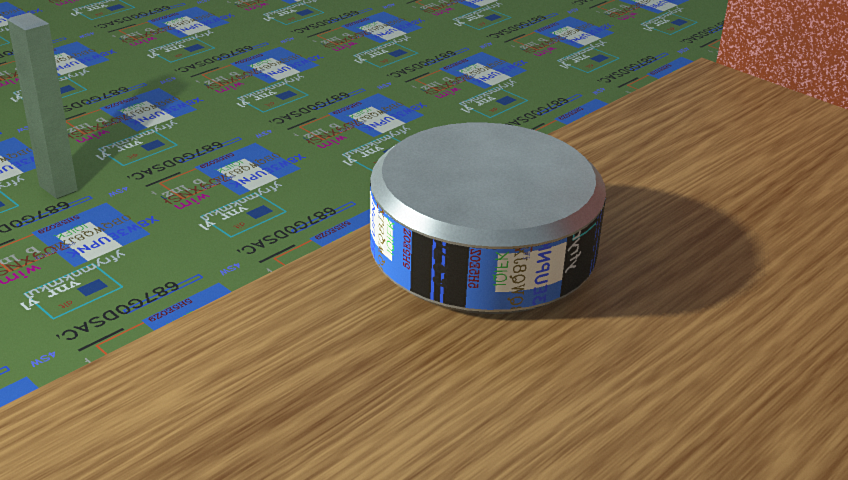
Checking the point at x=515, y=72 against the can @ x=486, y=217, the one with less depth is the can @ x=486, y=217.
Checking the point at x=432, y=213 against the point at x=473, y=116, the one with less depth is the point at x=432, y=213.
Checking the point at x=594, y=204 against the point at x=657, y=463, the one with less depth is the point at x=657, y=463.
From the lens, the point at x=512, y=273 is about 36.0 centimetres away.
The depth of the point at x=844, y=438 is 32.8 centimetres.
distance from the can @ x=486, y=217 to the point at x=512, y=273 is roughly 2.1 centimetres
